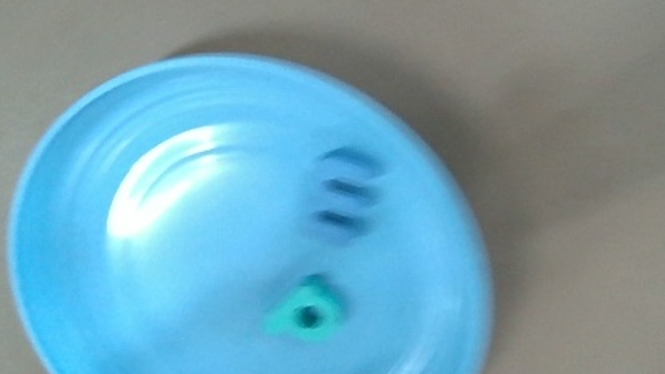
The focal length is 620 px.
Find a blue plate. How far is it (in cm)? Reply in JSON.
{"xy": [227, 218], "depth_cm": 26.1}
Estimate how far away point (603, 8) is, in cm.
21.7
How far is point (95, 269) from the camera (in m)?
0.275
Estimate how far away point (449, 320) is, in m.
0.252
